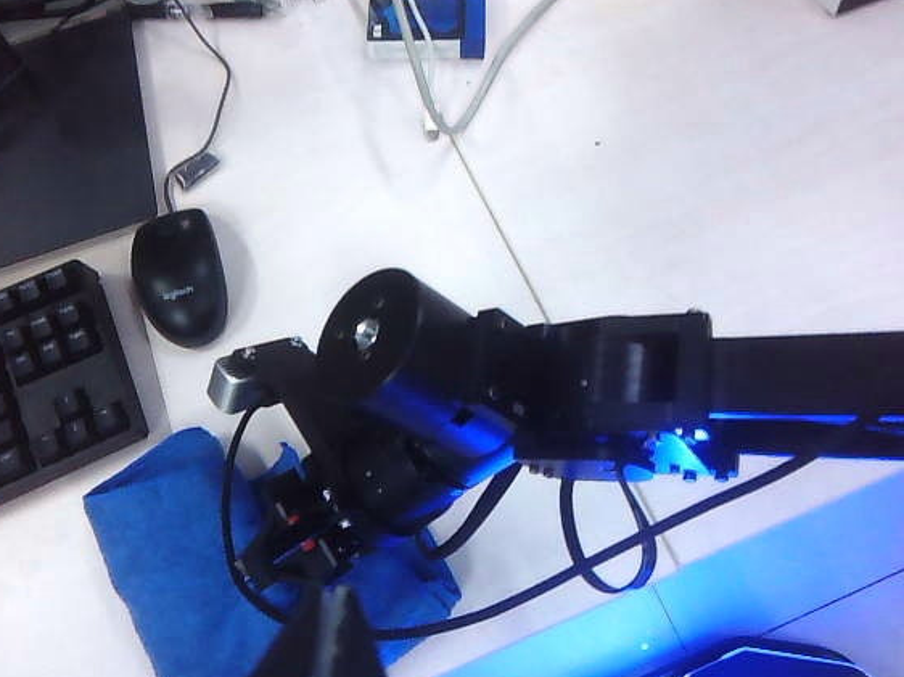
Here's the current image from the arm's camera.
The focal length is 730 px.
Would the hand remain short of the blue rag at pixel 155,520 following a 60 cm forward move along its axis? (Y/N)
N
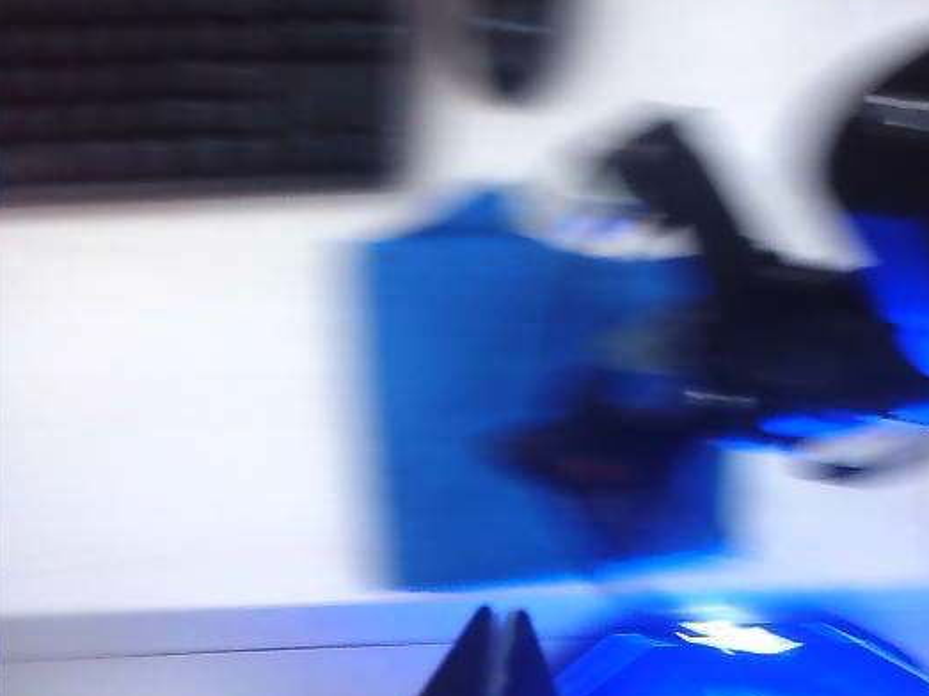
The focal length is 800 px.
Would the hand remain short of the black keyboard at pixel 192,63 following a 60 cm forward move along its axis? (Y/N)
N
